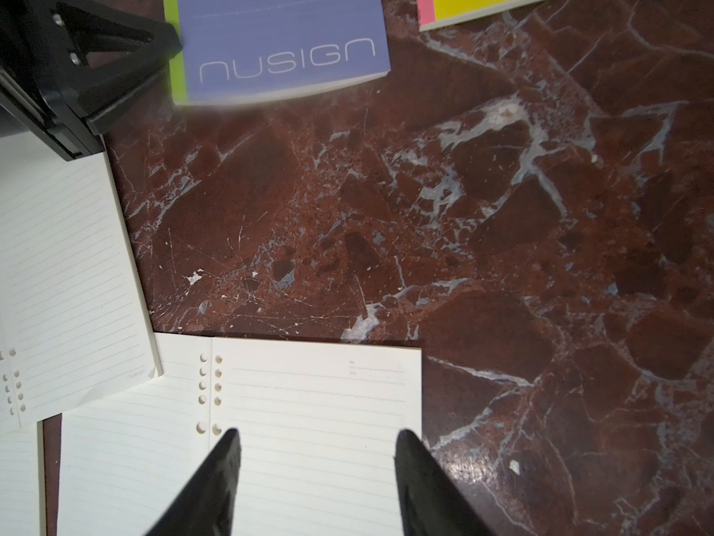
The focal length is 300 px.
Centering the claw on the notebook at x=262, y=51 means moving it 4.1 cm to the left and 12.2 cm up.
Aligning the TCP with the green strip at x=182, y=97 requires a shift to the left.
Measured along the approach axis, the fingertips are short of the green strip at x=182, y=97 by 17.3 cm.
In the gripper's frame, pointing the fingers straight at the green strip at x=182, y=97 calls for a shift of 9.6 cm to the left and 9.4 cm up.
